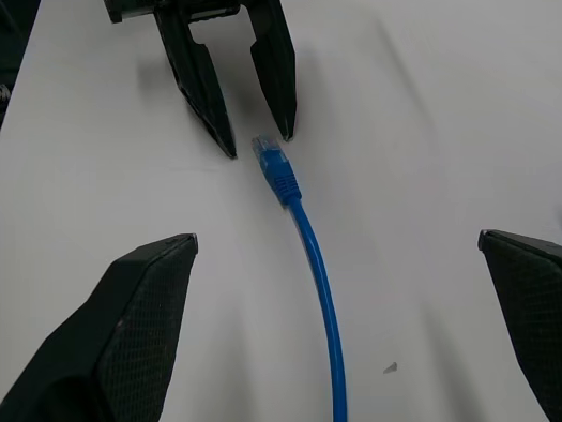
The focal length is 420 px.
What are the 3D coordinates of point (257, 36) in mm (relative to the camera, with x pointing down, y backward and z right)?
(-90, -219, -12)

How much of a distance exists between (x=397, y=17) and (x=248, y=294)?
0.221m

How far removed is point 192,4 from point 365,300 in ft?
0.519

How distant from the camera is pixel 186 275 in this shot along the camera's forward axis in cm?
9.7

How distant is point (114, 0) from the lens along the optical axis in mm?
191

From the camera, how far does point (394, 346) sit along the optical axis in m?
0.168

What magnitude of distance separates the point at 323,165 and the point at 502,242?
5.01 inches

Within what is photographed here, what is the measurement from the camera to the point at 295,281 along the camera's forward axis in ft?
0.585

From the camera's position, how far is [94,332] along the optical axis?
0.207 feet

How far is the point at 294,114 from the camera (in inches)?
8.52

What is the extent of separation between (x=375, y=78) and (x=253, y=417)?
0.638 ft

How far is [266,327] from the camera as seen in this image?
0.167 meters

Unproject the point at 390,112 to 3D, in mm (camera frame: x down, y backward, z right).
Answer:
(-55, -237, 62)

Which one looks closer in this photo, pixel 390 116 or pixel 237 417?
pixel 237 417

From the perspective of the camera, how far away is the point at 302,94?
9.31 inches

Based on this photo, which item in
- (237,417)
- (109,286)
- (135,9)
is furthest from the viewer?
(135,9)

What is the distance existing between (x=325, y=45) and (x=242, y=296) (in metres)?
0.169

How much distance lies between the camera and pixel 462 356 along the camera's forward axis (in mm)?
167

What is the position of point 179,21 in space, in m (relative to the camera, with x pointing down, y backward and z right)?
(-0.087, -0.195, -0.047)

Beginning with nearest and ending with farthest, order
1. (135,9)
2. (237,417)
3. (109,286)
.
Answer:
(109,286), (237,417), (135,9)

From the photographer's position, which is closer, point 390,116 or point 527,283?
point 527,283

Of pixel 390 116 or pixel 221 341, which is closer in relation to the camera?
pixel 221 341

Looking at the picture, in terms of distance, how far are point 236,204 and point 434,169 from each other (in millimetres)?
105
